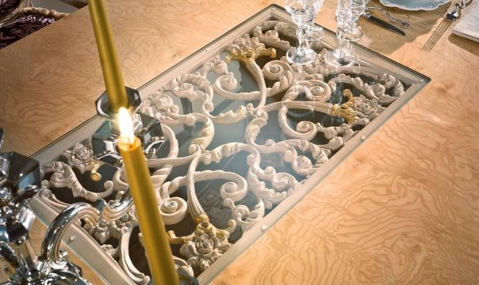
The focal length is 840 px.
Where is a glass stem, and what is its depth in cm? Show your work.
Pixel: (300, 40)
Opposite edges: (300, 25), (300, 55)
Size in pixels = 55 - 25 = 30 px
Real size ~ 6.2 cm
Distance = focal length * real size / size in pixels = 840 * 6.2 / 30 = 173.6 cm
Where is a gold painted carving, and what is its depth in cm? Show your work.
Pixel: (248, 50)
Opposite edges: (228, 50), (274, 49)
Size in pixels = sqrt((274 - 228)**2 + (50 - 49)**2) = 46 px
Real size ~ 9.9 cm
Distance = focal length * real size / size in pixels = 840 * 9.9 / 46 = 180.8 cm
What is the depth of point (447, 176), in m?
1.501
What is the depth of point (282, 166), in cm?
153.7
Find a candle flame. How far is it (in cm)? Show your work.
Pixel: (125, 124)
Opposite edges: (121, 107), (130, 140)
Size in pixels = sqrt((130 - 121)**2 + (140 - 107)**2) = 34 px
Real size ~ 3.9 cm
Distance = focal length * real size / size in pixels = 840 * 3.9 / 34 = 96.4 cm
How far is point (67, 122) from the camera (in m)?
1.641
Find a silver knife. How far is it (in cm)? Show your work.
Pixel: (383, 23)
Opposite edges: (362, 13), (405, 35)
Size in pixels = sqrt((405 - 362)**2 + (35 - 13)**2) = 48 px
Real size ~ 10.5 cm
Distance = focal length * real size / size in pixels = 840 * 10.5 / 48 = 183.8 cm
